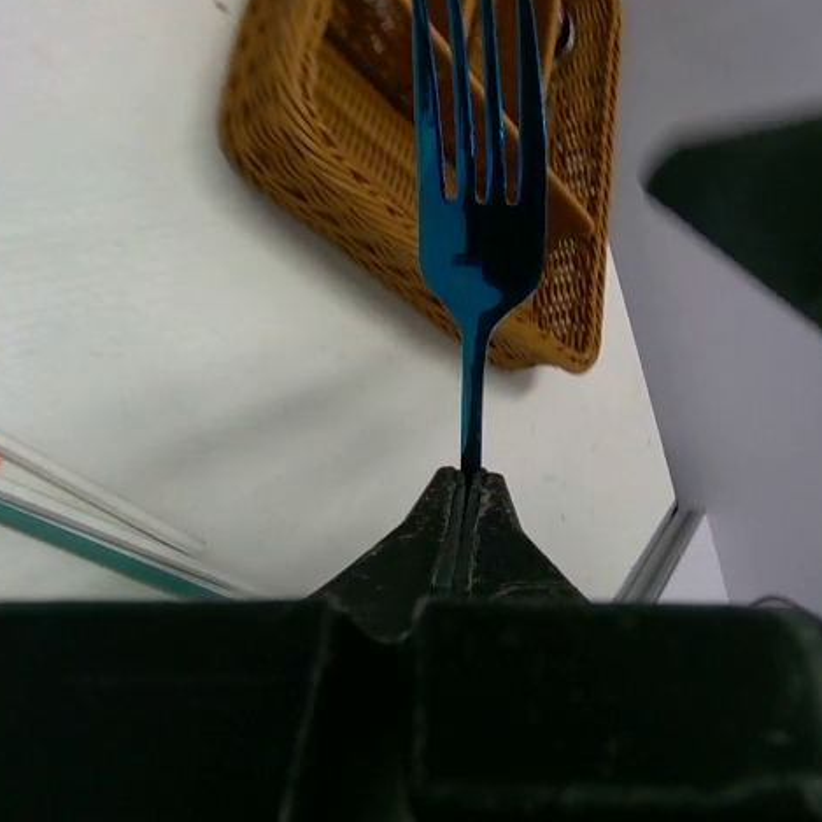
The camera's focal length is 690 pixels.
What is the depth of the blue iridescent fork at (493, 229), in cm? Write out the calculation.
True size ≈ 2.8 cm
Opposite edges: (417, 231), (545, 228)
Size in pixels = √((545 − 417)² + (231 − 228)²) = 128 px
Depth = focal length × true size ÷ size in pixels = 690 × 2.8 ÷ 128 = 15.1 cm
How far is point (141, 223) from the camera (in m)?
0.291
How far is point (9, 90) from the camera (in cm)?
25.4
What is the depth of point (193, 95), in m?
0.319
